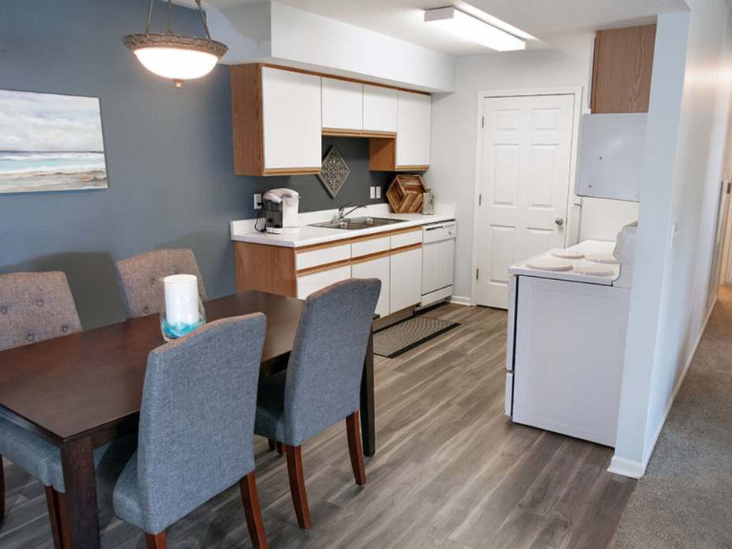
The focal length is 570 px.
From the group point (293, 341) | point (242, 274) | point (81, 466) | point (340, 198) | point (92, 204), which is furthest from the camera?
point (340, 198)

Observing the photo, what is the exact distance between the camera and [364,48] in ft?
13.7

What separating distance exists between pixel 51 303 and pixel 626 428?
2.62 metres

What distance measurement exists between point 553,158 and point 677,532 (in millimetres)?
3372

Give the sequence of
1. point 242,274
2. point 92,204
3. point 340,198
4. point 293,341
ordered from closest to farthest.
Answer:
1. point 293,341
2. point 92,204
3. point 242,274
4. point 340,198

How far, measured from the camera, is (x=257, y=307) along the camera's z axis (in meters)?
2.76

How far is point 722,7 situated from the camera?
3017 mm

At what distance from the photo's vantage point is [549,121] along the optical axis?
15.9 feet

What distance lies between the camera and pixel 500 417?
3.22 m

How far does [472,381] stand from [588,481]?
1.22 meters

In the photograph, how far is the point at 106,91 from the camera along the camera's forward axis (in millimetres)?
3271

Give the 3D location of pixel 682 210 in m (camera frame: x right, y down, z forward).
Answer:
(1.54, -0.31, 2.67)

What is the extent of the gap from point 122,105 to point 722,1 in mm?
3393

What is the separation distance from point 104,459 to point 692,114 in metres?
2.82

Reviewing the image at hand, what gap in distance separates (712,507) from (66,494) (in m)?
2.49

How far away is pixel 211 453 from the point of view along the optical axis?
1797 mm

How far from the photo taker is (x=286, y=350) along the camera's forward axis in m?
2.20

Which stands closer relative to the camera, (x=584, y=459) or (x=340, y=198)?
(x=584, y=459)

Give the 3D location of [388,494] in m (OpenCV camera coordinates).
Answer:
(0.10, 0.97, 2.50)

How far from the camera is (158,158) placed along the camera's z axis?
11.7ft

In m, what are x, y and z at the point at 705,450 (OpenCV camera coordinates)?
(1.76, 0.91, 2.85)

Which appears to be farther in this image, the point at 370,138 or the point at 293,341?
the point at 370,138

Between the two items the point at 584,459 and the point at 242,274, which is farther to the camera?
the point at 242,274
